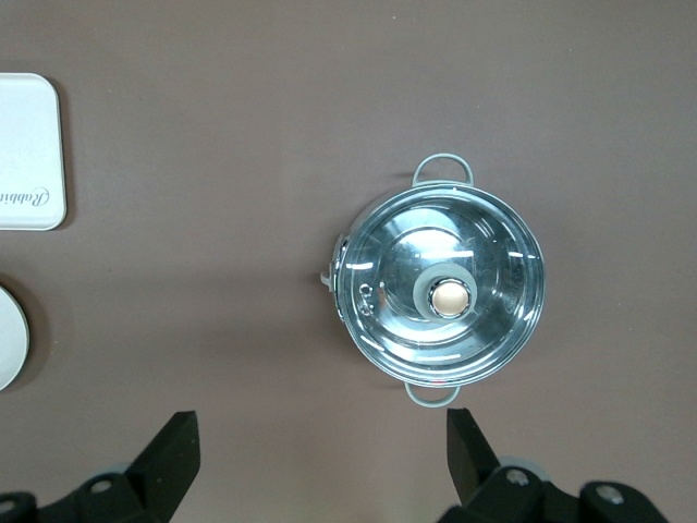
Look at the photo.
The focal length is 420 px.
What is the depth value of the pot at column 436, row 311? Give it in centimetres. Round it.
45 centimetres

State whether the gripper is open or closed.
Open

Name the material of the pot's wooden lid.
It isn't wooden; it's clear, like glass.

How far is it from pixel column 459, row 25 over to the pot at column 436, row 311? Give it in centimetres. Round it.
41 centimetres

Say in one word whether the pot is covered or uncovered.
Covered

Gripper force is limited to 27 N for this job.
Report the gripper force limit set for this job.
27 N

